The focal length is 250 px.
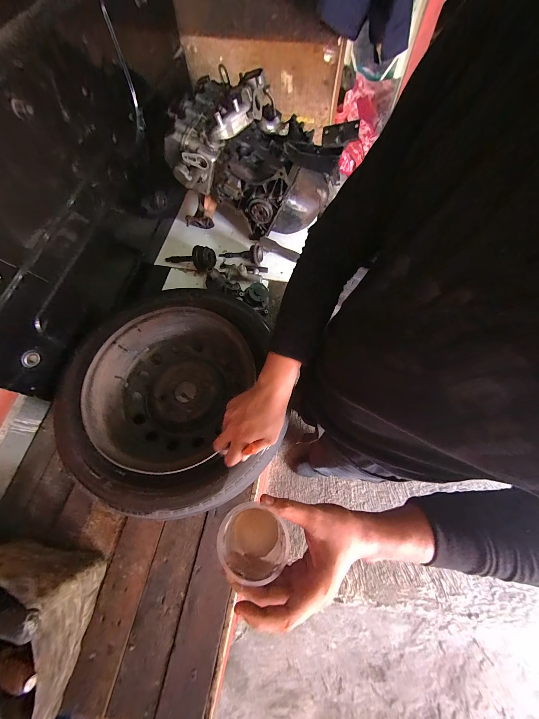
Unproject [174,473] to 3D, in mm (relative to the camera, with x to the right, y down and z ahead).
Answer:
(-186, 223, 485)

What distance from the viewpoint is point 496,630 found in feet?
3.580

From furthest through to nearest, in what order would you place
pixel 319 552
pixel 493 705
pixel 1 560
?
pixel 493 705 > pixel 1 560 > pixel 319 552

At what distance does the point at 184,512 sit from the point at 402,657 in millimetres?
1346

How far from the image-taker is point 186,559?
0.582m

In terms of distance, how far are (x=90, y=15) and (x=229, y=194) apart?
0.419m

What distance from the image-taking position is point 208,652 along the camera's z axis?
1.711ft

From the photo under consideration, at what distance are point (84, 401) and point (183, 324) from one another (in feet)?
0.917

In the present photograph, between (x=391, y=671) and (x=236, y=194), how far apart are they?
6.403ft

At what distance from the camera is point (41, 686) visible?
37.3 centimetres

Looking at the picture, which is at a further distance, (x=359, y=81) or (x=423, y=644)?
(x=359, y=81)

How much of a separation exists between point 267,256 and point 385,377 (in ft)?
2.510

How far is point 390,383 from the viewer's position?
0.260m

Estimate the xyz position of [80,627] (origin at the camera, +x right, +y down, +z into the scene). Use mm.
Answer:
(-366, 519, 478)

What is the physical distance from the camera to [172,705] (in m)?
0.488

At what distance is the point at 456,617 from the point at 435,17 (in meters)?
2.951

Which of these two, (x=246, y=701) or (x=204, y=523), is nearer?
(x=204, y=523)

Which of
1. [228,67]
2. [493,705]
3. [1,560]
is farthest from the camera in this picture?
[493,705]

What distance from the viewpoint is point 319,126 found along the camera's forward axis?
92.1 centimetres

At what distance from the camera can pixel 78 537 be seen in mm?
592

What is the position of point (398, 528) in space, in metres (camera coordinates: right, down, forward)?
(0.147, 0.193, 0.283)

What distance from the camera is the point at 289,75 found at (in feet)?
2.664
